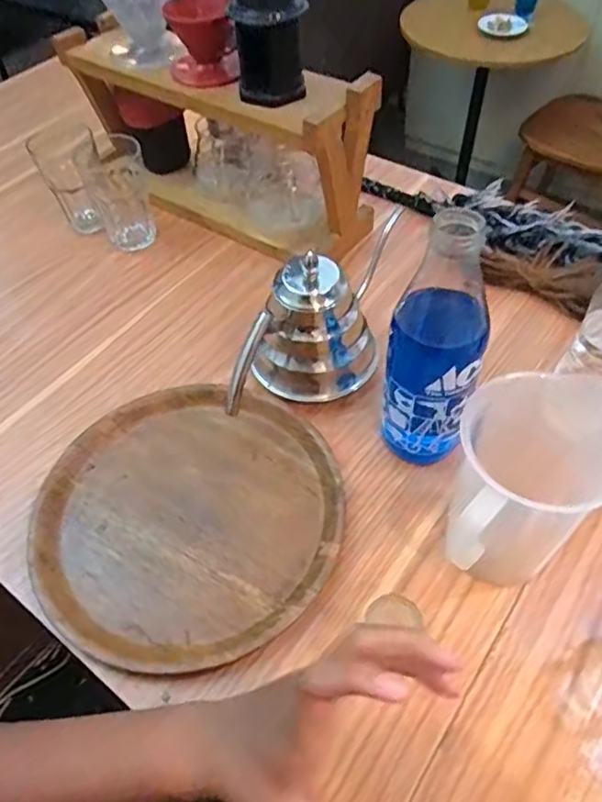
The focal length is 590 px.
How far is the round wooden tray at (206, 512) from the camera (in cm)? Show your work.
Edges: (29, 530), (343, 530)
Physical size ≈ 30.7 cm
Apparent size = 343 − 29 = 314 px
Distance = focal length × physical size / apparent size = 590 × 30.7 / 314 = 57.7 cm
